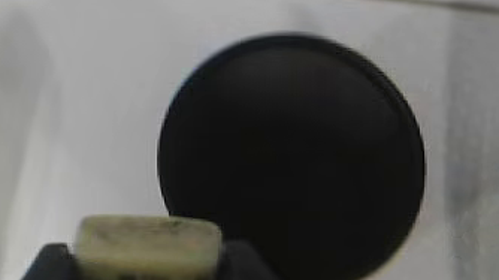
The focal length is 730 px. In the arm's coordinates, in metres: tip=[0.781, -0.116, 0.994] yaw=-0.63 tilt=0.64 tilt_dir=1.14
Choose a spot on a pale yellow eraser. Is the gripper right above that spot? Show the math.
Pale yellow eraser: pixel (147, 267)
Where the gripper would land: (140, 263)
Gap right in the image ≈ 0.003 m
Gap up in the image ≈ 0.000 m
Image right, in the arm's axes = (cos(yaw), sin(yaw)) = (cos(-0.63), sin(-0.63)) = (0.808, -0.589)
Image up, in the arm's axes = (-sin(yaw), cos(yaw)) = (0.589, 0.808)
Move = gap right × image right + gap up × image up = 0.003 × (0.808, -0.589) + 0.000 × (0.589, 0.808) = (0.002, -0.002) m
Target = tip + move = (0.781, -0.116) + (0.002, -0.002) = (0.783, -0.118) m
Distance to move = √(0.002² + (-0.002)²) = 0.003 m
Lined up (within 0.02 m)? 0.003 < 0.02, so yes
